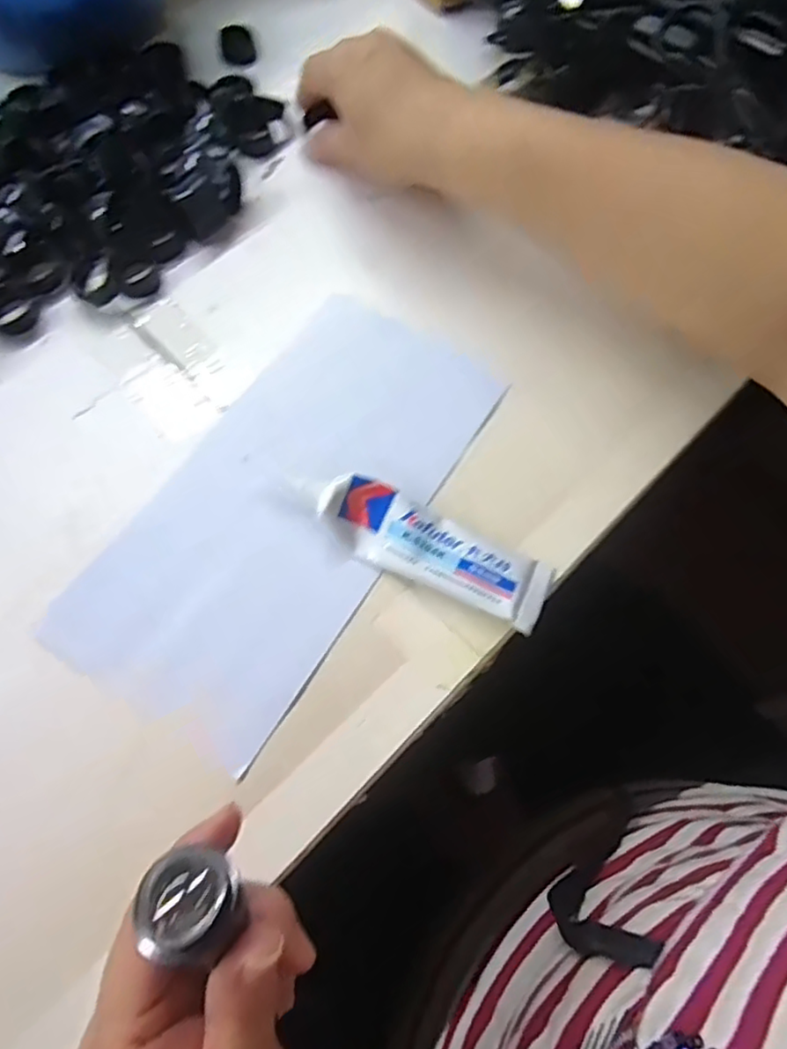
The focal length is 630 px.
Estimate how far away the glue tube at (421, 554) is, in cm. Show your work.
Edge pixels: (292, 483), (543, 608)
Real span ~ 13.0 cm
Span in the image = sqrt((543 - 292)**2 + (608 - 483)**2) = 280 px
Depth = focal length * real span / span in the image = 630 * 13.0 / 280 = 29.2 cm
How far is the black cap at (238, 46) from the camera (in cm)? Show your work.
Edge pixels: (237, 24), (237, 67)
Real span ~ 3.0 cm
Span in the image = 67 - 24 = 43 px
Depth = focal length * real span / span in the image = 630 * 3.0 / 43 = 44.0 cm
